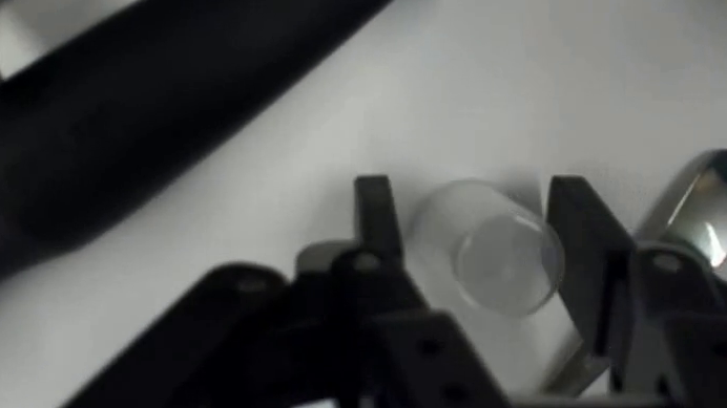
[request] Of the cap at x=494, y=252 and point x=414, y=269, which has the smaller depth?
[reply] the cap at x=494, y=252
